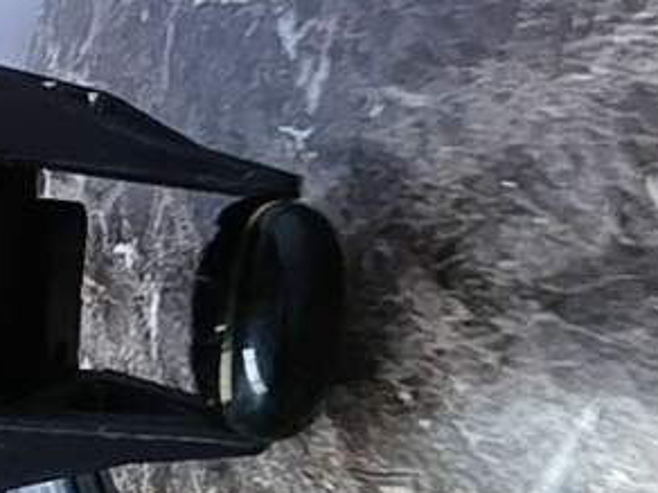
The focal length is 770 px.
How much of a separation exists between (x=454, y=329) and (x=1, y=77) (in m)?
0.11

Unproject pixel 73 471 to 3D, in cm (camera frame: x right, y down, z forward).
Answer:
(-6.1, 5.2, 17.0)

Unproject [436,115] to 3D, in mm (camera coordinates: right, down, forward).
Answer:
(24, -29, 169)

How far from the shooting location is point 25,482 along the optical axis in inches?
6.66

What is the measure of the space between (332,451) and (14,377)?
8.7cm

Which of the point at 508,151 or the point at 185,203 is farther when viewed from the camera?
the point at 185,203

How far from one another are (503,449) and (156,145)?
9.7 cm

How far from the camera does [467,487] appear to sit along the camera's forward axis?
14.7cm

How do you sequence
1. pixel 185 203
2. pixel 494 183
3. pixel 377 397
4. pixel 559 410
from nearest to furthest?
1. pixel 559 410
2. pixel 494 183
3. pixel 377 397
4. pixel 185 203

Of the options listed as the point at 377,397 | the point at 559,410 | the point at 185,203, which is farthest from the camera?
the point at 185,203

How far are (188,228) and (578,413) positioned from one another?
0.18 metres

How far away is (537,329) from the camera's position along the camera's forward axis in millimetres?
138

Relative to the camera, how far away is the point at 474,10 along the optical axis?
0.16 meters

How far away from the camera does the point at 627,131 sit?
0.13 m

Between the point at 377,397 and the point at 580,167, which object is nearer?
the point at 580,167

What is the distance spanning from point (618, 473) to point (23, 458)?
0.428ft

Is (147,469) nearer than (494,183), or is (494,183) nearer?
(494,183)

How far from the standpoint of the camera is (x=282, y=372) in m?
0.15

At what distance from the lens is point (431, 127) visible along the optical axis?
171mm

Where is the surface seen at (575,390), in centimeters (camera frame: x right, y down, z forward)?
(4.3, 2.5, 12.8)

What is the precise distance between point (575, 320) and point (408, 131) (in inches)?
2.58

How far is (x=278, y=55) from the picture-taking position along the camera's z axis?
0.23 meters

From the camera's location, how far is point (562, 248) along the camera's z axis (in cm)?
13.5
